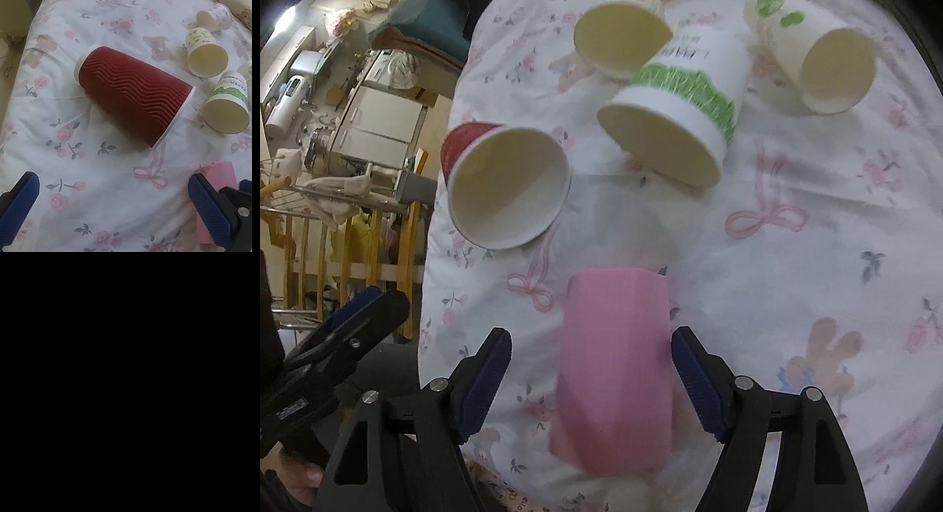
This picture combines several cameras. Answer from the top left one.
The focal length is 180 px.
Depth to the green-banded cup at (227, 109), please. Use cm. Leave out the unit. 19.7
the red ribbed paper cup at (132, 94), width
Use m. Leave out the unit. 0.069
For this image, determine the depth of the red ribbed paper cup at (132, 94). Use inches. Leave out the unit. 6.6
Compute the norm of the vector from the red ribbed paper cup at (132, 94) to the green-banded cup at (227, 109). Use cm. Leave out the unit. 13.7
